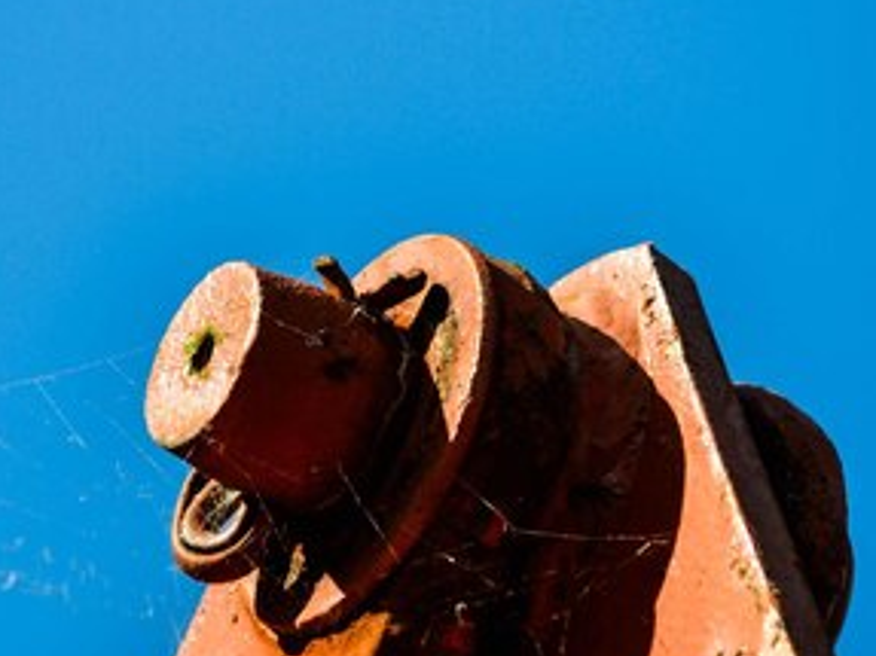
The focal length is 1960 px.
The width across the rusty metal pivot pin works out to 2.6 centimeters.
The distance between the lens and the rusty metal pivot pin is 23.2 centimeters.
